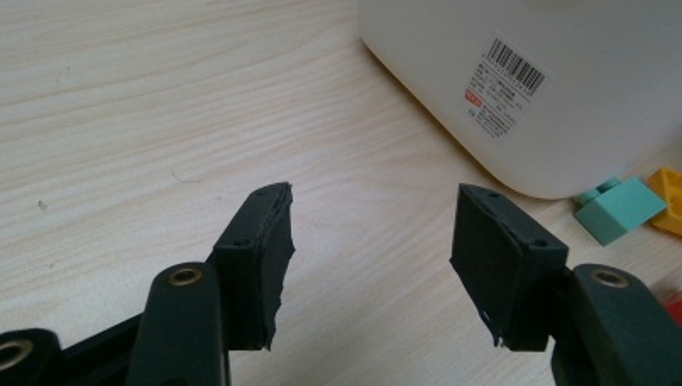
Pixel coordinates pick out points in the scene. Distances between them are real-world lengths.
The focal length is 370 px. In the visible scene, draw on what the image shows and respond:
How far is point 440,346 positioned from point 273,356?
2.40 inches

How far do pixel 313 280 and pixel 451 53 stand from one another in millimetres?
113

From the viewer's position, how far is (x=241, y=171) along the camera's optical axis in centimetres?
17.0

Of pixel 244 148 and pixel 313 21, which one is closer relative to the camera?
pixel 244 148

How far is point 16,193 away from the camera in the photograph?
0.15m

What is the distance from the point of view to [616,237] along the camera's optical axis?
0.16 meters

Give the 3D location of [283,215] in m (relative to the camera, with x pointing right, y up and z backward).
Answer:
(-0.014, -0.006, -0.090)

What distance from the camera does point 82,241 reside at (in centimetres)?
14.3

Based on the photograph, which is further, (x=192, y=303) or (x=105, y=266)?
(x=105, y=266)

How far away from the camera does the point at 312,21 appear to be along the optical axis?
24.6cm

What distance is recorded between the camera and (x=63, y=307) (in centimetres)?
12.9

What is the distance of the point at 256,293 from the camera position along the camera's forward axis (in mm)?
71

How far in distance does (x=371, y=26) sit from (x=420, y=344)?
0.17 m

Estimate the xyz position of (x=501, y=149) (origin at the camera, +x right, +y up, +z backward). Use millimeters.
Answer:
(70, 19, -159)

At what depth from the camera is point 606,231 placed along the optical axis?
0.538ft

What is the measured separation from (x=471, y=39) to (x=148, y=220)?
15.1cm

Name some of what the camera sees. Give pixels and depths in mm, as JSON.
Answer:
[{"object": "tub", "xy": [569, 75], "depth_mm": 122}]
